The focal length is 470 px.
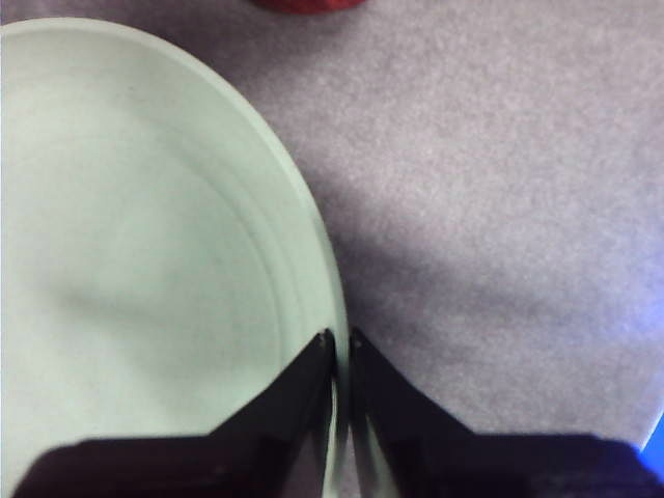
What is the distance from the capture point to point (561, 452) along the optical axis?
0.055 meters

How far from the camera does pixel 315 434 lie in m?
0.096

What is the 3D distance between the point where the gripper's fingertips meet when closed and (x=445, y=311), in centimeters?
4.5

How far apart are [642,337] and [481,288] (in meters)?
0.052

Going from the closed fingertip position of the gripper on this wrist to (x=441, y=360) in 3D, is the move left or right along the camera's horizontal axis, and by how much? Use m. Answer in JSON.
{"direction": "right", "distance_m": 0.035}

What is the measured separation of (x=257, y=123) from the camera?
125mm

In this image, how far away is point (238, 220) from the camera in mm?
154

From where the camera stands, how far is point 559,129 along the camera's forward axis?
152 millimetres

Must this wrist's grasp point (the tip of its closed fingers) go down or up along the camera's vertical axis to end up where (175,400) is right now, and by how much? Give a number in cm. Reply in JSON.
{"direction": "down", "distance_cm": 2.5}

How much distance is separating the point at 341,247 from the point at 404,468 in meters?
0.102

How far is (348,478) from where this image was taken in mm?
157

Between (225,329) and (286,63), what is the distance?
0.094m

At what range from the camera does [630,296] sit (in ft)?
0.497

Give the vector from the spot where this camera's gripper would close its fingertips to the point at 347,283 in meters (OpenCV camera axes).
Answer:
(0.003, -0.015, 0.030)

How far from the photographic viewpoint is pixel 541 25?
0.498 ft

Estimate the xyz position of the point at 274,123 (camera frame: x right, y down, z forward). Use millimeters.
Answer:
(-23, -44, 165)

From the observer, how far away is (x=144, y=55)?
0.131m

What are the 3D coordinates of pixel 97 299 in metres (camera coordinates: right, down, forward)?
(-0.085, 0.017, 0.165)

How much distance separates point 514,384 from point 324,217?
85 millimetres

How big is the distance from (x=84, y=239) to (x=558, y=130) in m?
0.163

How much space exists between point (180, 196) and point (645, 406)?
0.167 meters

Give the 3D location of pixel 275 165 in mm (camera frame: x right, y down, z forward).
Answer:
(-18, -23, 129)
